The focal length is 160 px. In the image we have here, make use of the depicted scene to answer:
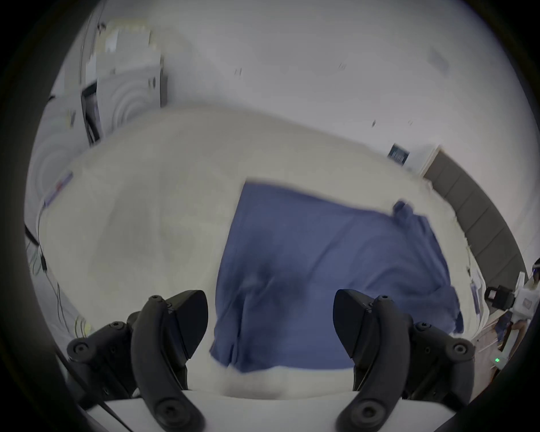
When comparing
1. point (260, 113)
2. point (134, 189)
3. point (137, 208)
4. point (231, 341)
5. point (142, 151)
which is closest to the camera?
point (231, 341)

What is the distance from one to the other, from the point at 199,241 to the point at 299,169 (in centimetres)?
33.2

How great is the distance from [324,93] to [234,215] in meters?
1.03

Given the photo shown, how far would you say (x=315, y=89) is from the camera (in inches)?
31.79

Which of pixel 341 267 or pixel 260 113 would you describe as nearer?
pixel 341 267

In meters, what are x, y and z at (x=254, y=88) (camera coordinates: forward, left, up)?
(0.866, 0.108, 0.859)

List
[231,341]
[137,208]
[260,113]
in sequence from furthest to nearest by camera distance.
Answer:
1. [260,113]
2. [137,208]
3. [231,341]

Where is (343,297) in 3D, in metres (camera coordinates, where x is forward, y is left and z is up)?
(0.092, -0.048, -0.054)

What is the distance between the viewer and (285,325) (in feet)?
0.61

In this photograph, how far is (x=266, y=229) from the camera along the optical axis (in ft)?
0.95

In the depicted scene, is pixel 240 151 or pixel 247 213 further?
pixel 240 151

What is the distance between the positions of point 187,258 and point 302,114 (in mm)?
1097

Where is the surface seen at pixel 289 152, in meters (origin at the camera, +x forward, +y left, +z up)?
(0.518, -0.067, 0.213)

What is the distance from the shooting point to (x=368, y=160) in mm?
708

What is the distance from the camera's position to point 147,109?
76.5 cm

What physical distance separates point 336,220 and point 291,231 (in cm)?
11.4

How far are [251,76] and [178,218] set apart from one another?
3.529 feet

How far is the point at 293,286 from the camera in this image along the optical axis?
9.02 inches

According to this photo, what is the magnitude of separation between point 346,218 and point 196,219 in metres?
0.32

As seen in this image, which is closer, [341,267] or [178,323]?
[178,323]

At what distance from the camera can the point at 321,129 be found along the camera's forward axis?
98.9cm

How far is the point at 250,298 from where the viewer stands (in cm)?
20.6

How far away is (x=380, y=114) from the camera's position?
797 millimetres
